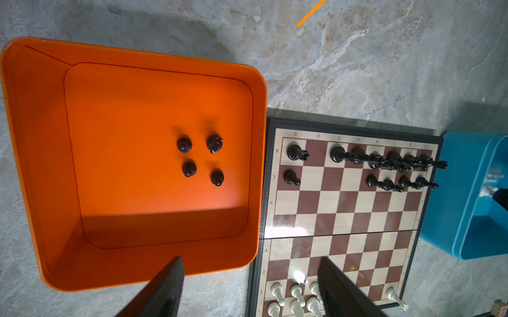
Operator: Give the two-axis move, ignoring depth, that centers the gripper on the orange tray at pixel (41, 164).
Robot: Left 16.5 centimetres, up 2.3 centimetres.
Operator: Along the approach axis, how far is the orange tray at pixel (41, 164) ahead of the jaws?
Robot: 6.7 centimetres.
